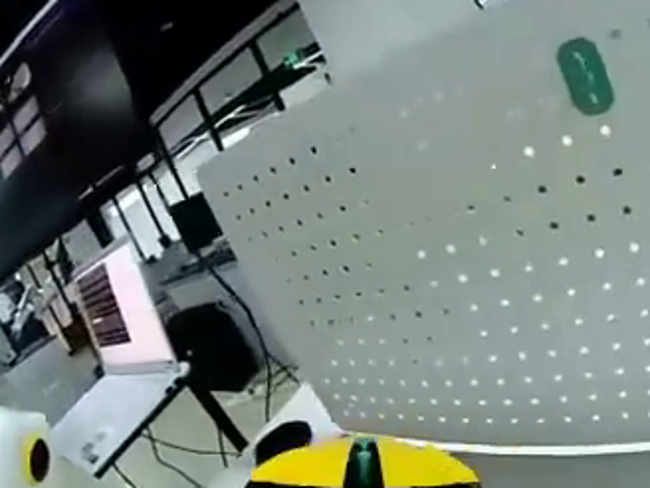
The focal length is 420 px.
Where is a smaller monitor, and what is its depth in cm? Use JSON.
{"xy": [193, 213], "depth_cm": 264.2}
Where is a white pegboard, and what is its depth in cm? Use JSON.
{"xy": [486, 262], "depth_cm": 28.9}
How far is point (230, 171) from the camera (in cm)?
38.8
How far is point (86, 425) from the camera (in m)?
0.596
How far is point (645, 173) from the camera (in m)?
0.203
